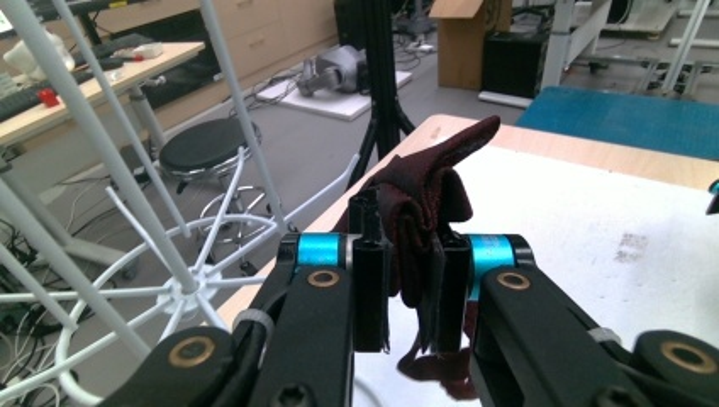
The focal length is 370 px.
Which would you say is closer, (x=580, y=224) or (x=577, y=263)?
(x=577, y=263)

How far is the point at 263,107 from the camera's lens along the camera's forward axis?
8.163 feet

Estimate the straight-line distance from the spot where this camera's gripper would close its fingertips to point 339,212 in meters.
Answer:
0.416

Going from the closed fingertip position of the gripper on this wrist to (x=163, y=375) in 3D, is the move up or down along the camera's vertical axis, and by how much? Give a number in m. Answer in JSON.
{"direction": "down", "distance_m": 0.017}

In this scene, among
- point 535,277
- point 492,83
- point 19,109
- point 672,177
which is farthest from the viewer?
point 492,83

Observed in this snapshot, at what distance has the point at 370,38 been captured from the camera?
1.328m

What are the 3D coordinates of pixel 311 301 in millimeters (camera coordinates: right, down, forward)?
(-9, 17, 66)

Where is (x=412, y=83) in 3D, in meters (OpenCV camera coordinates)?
(0.362, -0.816, 2.507)

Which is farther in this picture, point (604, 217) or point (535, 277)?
point (604, 217)

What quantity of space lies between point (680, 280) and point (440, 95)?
2.098m

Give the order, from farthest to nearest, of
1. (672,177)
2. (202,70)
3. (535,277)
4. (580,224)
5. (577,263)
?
1. (202,70)
2. (672,177)
3. (580,224)
4. (577,263)
5. (535,277)

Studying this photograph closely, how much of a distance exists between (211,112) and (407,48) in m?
1.684

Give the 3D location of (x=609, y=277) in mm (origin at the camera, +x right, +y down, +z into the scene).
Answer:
(255, 75, 373)

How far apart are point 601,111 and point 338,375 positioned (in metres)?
1.805

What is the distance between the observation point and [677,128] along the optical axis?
1.332m

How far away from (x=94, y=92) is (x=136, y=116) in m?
0.598

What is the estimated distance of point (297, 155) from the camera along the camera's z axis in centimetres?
193.9

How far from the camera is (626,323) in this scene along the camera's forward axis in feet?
1.094

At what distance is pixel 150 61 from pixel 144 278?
0.801 meters

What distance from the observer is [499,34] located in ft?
6.798

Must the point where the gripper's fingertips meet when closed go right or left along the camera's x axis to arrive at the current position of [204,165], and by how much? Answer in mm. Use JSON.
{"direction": "left", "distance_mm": 457}

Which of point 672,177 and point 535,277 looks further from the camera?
point 672,177

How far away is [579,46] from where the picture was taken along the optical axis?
191.4 centimetres

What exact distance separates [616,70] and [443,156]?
9.158 feet

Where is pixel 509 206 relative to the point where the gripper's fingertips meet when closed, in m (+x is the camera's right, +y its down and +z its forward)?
(0.184, -0.004, 0.362)

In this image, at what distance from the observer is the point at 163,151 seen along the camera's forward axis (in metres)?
1.143

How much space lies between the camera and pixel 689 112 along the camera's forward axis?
1.401 m
